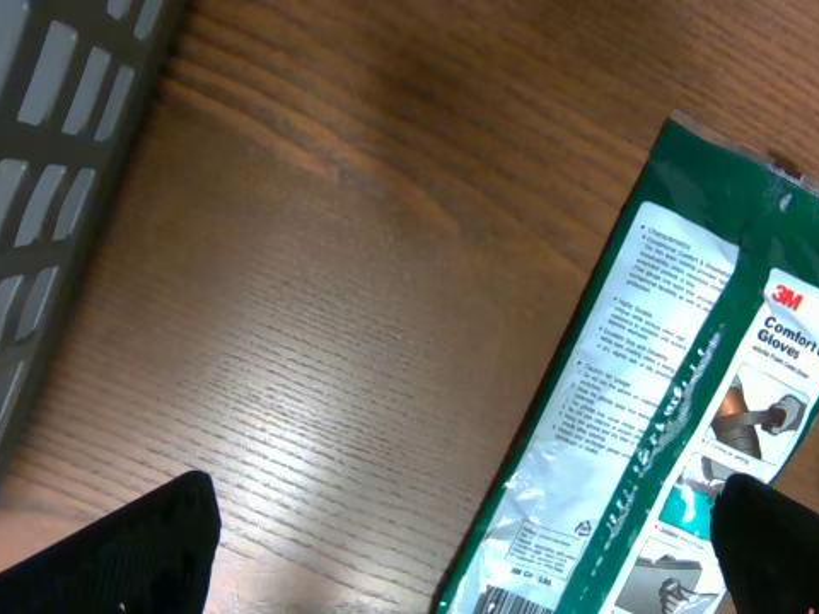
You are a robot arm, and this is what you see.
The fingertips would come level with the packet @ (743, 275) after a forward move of 165 millimetres.
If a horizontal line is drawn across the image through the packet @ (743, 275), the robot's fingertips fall below it.
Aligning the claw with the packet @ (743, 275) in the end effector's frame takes 130 millimetres right and 26 millimetres down.
